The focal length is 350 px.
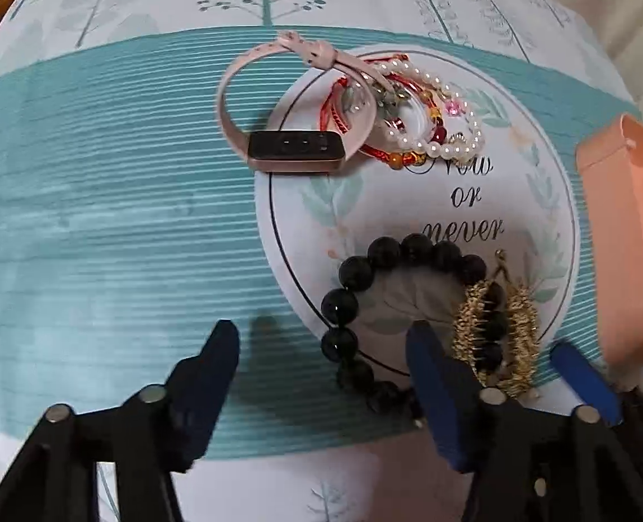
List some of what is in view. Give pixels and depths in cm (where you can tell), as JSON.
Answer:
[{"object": "pink watch", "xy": [287, 120], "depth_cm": 16.2}, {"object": "black bead bracelet", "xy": [360, 304]}]

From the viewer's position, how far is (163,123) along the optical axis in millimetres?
151

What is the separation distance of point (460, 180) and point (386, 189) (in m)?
0.045

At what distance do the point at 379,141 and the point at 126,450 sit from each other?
156mm

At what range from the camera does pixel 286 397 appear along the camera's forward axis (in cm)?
13.9

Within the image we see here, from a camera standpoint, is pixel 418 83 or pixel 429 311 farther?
pixel 418 83

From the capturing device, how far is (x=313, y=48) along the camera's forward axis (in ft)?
0.353

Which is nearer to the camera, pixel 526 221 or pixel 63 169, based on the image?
pixel 63 169

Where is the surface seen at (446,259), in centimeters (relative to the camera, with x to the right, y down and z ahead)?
(5.8, 0.0, 15.2)

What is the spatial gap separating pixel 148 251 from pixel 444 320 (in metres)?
0.140

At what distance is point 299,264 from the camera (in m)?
0.150

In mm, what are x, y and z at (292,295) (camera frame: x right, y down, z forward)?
(-12, 15, 147)

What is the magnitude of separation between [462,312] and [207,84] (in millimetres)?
172

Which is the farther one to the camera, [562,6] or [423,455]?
[562,6]

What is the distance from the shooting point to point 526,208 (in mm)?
178

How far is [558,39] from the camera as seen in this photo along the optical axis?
0.770ft

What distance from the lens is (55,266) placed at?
0.129 metres

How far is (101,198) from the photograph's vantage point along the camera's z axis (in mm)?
139
